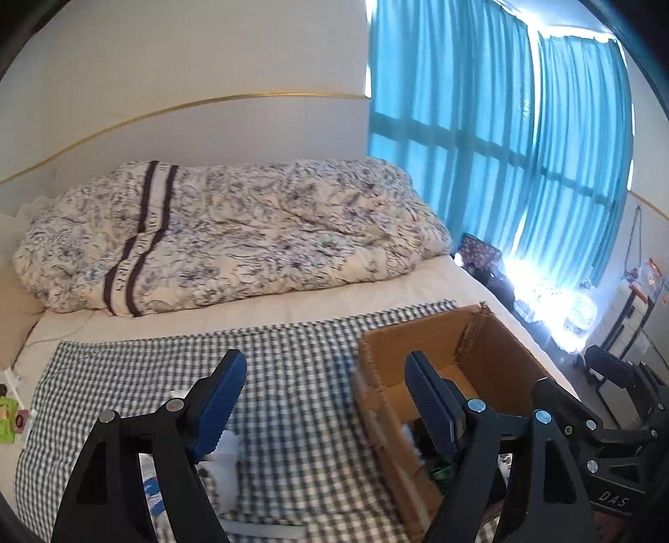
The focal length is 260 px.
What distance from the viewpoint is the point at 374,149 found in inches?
52.51

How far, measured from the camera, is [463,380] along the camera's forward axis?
0.405 metres

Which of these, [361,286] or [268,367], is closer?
[268,367]

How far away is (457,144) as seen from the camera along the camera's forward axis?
1.389 meters

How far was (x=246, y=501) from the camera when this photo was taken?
24.7 cm

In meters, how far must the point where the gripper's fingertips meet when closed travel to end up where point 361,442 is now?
0.288

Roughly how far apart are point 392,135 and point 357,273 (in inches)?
43.25

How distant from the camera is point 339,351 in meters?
0.488

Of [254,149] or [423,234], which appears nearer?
[423,234]

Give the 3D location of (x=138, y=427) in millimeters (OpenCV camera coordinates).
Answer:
(-63, 48, 61)

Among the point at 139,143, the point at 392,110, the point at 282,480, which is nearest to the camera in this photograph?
the point at 282,480

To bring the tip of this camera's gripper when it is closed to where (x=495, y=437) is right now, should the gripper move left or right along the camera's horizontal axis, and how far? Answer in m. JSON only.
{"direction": "right", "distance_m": 0.052}

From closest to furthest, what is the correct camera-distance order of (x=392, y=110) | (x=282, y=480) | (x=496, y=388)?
1. (x=282, y=480)
2. (x=496, y=388)
3. (x=392, y=110)

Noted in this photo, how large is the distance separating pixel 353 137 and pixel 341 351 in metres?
1.162

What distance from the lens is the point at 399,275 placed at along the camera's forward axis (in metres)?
0.691

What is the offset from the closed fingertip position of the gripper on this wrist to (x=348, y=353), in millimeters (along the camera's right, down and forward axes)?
(47, 95, 355)

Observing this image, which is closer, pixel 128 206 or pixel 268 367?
pixel 268 367

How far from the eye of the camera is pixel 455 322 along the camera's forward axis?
14.34 inches

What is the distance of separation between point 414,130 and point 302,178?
939 mm

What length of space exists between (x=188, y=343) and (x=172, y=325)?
9.5cm

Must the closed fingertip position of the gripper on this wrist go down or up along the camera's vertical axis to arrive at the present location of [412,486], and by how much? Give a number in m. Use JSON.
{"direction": "down", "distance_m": 0.168}

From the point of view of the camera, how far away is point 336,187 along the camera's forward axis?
81.4 centimetres

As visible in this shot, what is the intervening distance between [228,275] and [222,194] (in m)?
0.425

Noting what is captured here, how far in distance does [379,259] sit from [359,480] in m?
0.514

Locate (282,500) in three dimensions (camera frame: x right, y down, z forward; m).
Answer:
(-0.058, 0.290, 0.258)

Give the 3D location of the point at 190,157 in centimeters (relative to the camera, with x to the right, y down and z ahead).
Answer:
(-67.1, -64.7, 104.9)

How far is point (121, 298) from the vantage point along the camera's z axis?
0.549 metres
